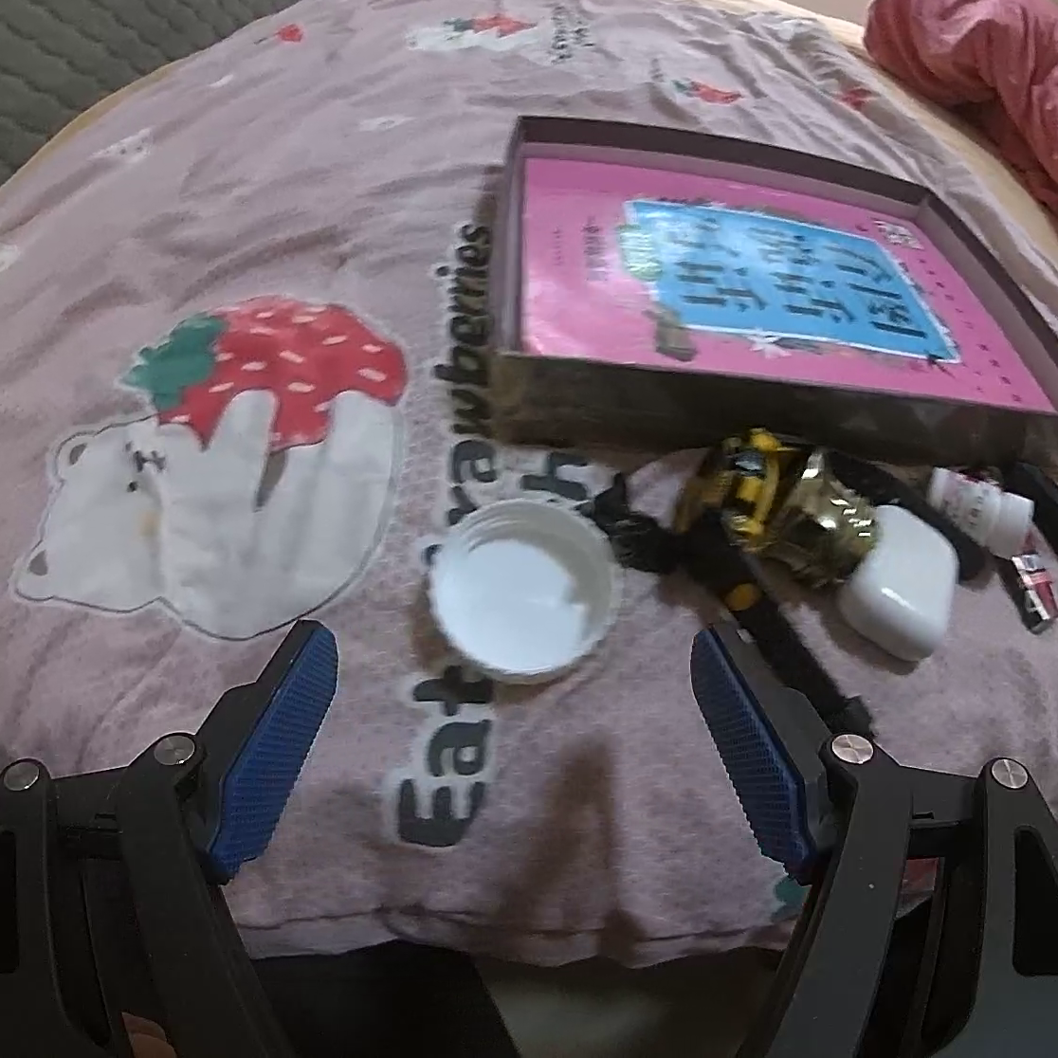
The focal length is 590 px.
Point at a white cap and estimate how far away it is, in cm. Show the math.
Location: (522, 592)
Edge pixels: (458, 653), (591, 520)
Size in the image = √((591 − 458)² + (653 − 520)²) = 188 px
Actual size ≈ 5.2 cm
Distance from the camera = focal length × actual size / size in the image = 590 × 5.2 / 188 = 16.3 cm
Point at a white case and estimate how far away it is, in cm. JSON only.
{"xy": [900, 590], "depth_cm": 15.6}
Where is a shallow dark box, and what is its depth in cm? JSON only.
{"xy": [795, 405], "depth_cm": 18.3}
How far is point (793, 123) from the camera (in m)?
0.432
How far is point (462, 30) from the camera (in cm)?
51.8
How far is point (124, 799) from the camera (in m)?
0.057
